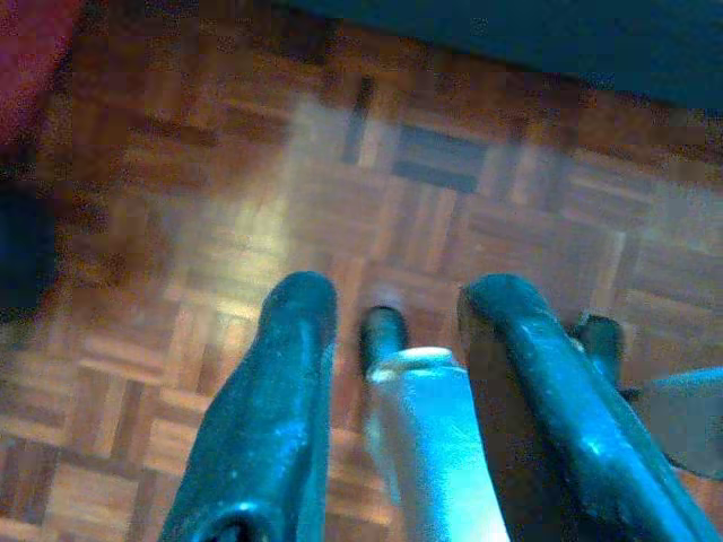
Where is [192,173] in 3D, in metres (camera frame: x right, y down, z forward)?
(-0.247, -0.143, 0.649)

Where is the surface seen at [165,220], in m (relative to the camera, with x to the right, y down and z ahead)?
(-0.285, -0.075, 0.648)

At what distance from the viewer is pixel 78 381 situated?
0.643 m

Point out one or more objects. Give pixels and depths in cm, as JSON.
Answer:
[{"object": "parquet floor", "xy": [374, 192], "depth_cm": 65.8}]

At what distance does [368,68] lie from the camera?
651mm

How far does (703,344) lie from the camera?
678 mm

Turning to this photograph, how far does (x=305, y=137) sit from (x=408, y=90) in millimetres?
162

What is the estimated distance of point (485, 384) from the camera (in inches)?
3.37

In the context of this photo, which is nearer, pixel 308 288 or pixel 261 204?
pixel 308 288

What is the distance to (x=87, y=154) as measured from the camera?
2.124ft

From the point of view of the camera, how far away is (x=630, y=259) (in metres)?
0.677

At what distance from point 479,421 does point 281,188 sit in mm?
598

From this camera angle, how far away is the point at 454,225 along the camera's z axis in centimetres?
66.5

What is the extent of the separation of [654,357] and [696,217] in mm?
219

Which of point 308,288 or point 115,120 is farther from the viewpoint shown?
point 115,120

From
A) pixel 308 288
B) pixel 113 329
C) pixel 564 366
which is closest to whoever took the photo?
pixel 564 366

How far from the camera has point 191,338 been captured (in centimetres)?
64.9

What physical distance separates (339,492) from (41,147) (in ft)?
2.161
